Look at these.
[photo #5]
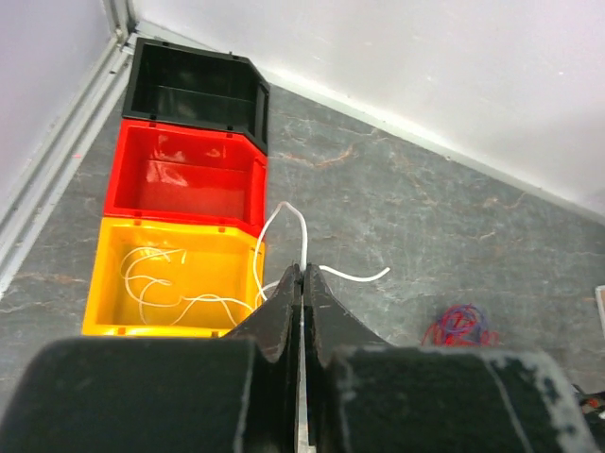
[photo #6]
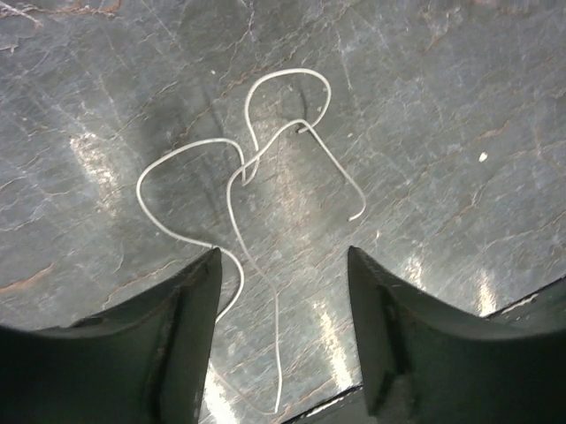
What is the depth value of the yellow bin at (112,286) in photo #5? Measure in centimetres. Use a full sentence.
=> The camera's distance to the yellow bin at (112,286) in photo #5 comes out to 40.8 centimetres.
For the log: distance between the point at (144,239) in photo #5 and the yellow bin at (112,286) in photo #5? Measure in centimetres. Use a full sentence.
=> Between the point at (144,239) in photo #5 and the yellow bin at (112,286) in photo #5, the distance is 6.1 centimetres.
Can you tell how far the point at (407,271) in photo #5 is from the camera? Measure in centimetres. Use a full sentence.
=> The point at (407,271) in photo #5 sits 55.1 centimetres from the camera.
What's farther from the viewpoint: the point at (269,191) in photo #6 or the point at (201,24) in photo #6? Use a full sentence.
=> Of the point at (269,191) in photo #6 and the point at (201,24) in photo #6, the one sitting further away is the point at (269,191) in photo #6.
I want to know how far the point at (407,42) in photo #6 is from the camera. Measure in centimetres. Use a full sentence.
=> The depth of the point at (407,42) in photo #6 is 20.7 centimetres.
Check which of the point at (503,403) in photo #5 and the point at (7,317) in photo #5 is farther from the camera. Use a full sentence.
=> Of the point at (503,403) in photo #5 and the point at (7,317) in photo #5, the one sitting further away is the point at (7,317) in photo #5.
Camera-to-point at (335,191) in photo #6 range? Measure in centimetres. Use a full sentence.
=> The point at (335,191) in photo #6 lies at roughly 22.1 centimetres from the camera.
